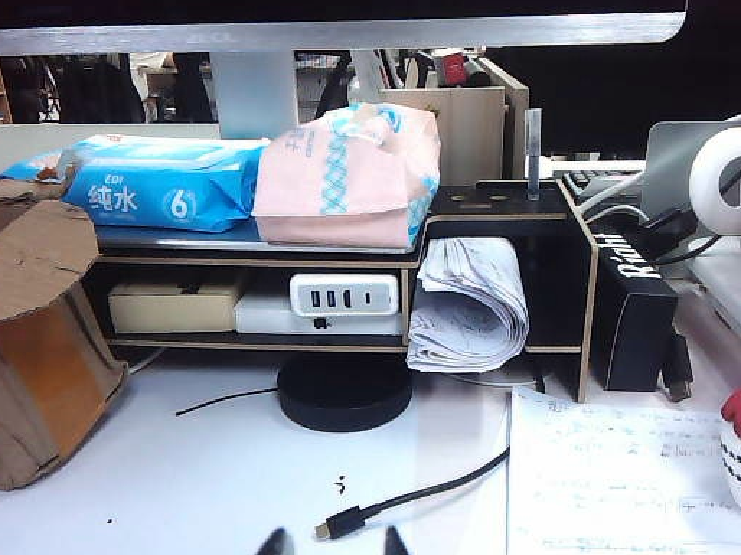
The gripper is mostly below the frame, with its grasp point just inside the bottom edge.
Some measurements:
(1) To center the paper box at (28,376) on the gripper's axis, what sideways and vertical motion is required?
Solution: 20.9 cm left and 16.0 cm down
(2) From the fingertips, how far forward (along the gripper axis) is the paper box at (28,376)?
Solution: 22.3 cm
